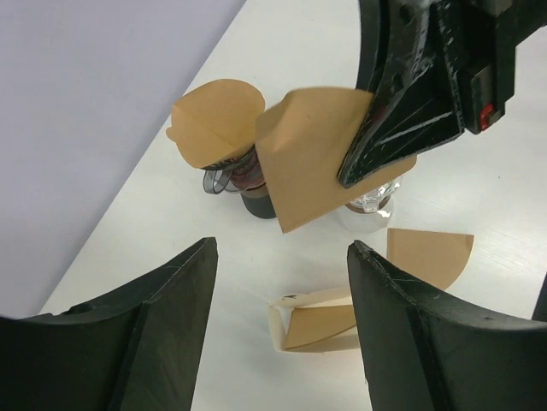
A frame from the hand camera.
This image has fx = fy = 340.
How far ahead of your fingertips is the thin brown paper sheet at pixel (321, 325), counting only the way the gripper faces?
75 mm

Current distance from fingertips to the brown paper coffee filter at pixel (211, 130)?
257 mm

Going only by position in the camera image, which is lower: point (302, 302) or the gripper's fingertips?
point (302, 302)

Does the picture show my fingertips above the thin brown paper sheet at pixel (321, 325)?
yes

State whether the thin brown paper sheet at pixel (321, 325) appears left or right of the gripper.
right

